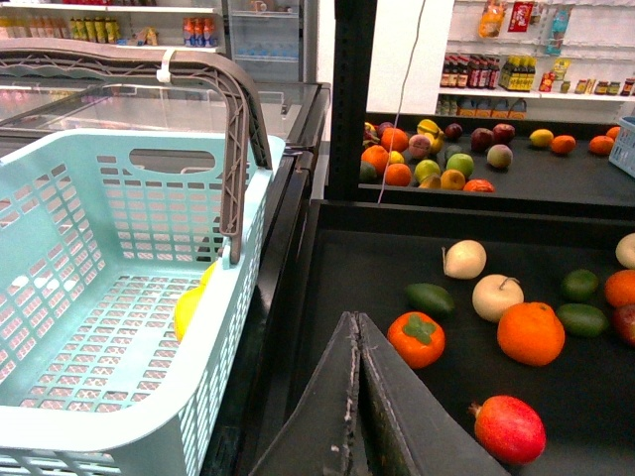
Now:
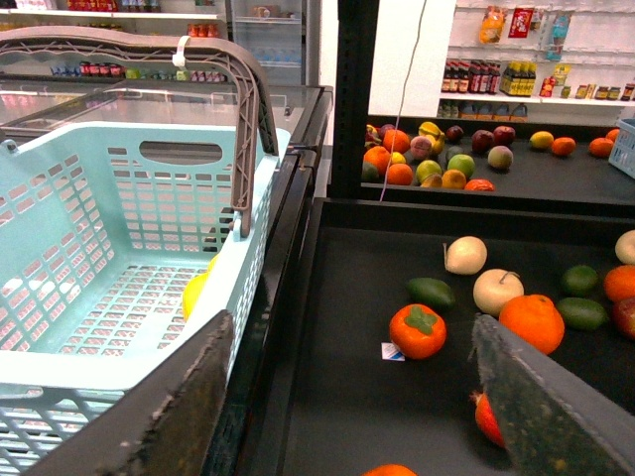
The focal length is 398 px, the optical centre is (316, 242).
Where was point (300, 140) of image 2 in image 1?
[296, 140]
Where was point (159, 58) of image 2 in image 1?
[142, 72]
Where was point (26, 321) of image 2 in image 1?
[12, 339]
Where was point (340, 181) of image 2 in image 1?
[337, 183]
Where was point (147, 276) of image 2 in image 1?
[139, 287]
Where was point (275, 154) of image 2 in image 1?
[268, 167]
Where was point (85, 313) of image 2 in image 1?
[75, 328]
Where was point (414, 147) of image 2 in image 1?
[412, 145]
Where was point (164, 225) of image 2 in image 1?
[156, 234]
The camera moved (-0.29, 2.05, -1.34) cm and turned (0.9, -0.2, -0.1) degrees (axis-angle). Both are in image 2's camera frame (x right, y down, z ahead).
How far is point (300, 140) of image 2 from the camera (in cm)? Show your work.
Same point in image 1: (296, 140)
Lens distortion: small
With the camera's turn undone = (296, 140) rotated by (-0.9, 0.2, 0.1) degrees = (298, 147)
Disparity in y = 147 - 140 = 7 px, too small to triangulate
Depth ~ 104.5 cm
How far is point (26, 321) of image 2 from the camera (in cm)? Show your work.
Same point in image 1: (12, 339)
Lens distortion: small
With the camera's turn undone = (12, 339) rotated by (-0.9, 0.2, 0.1) degrees = (13, 345)
Disparity in y = 345 - 321 = 24 px
Pixels from centre = 345 - 242 = 103 px
Depth = (focal length * move down - pixels from centre * move ahead) / disparity = (398 * 2.05 - 103 * (-1.34)) / 24 = (815.9 - (-138.02)) / 24 = 953.92 / 24 = 39.7 cm
